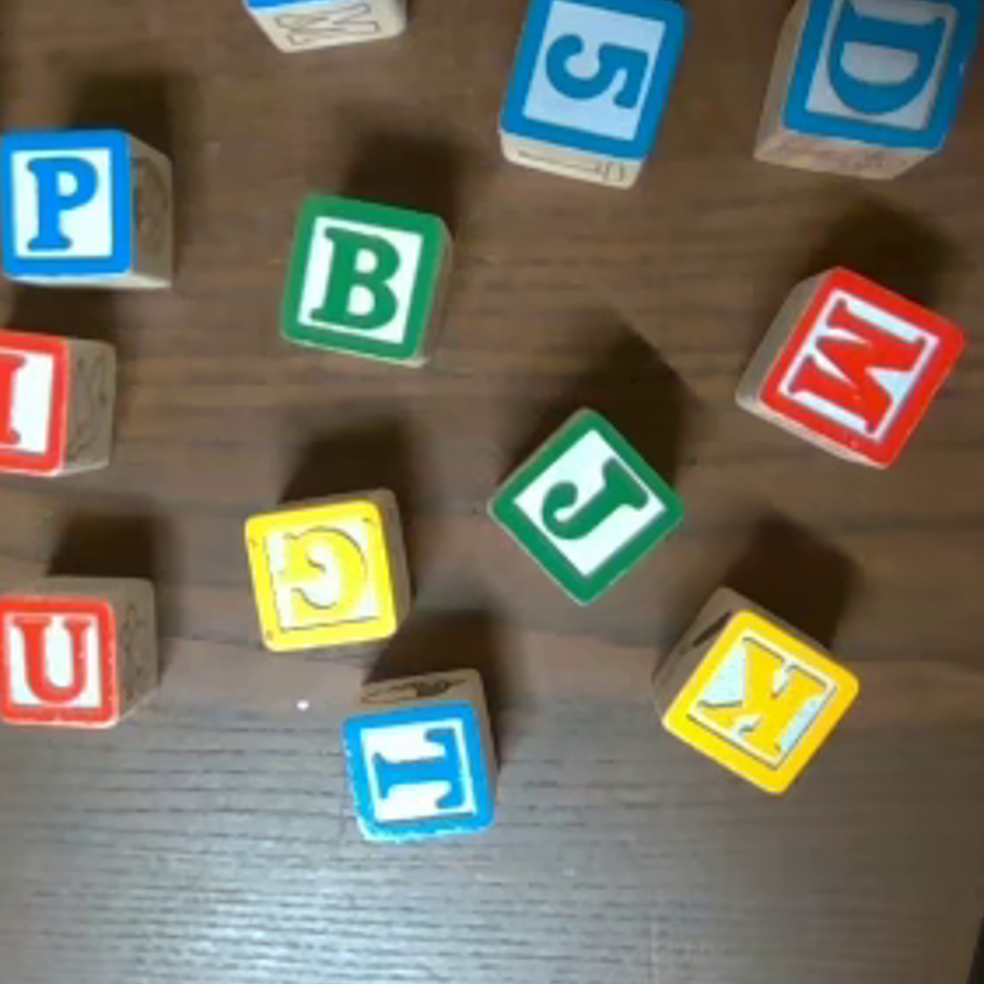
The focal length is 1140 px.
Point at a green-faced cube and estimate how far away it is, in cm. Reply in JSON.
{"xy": [583, 502], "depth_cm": 23.7}
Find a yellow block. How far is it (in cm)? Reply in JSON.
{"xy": [761, 698], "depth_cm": 23.8}
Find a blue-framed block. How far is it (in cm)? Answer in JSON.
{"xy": [597, 50], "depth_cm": 21.9}
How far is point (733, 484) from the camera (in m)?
0.260
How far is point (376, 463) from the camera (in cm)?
27.3
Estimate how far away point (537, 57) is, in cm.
22.1
